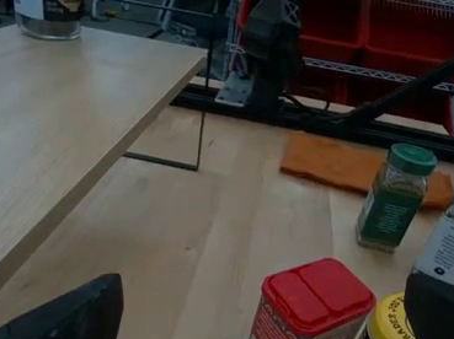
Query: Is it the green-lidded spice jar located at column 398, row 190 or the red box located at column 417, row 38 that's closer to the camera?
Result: the green-lidded spice jar
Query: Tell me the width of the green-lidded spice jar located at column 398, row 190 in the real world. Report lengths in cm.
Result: 4.9 cm
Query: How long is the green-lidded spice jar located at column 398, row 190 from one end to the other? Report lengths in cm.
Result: 11.2 cm
